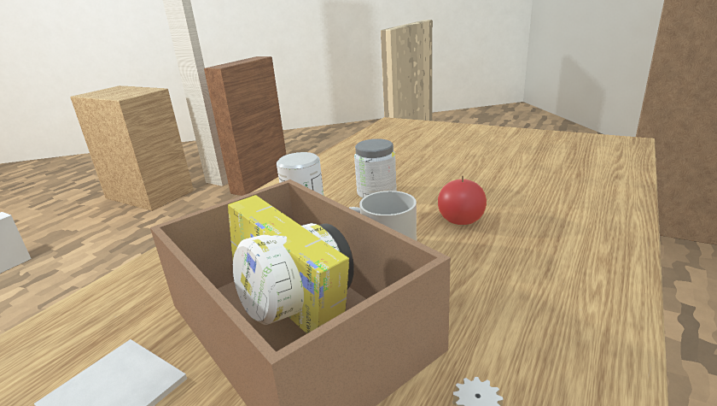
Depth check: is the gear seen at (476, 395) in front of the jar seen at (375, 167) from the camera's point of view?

Yes

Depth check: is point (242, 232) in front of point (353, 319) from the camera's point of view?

No

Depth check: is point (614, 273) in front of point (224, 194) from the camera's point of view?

Yes

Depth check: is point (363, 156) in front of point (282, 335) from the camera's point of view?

No

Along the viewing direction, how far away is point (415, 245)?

About 457mm

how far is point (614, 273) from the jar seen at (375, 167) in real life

About 410mm

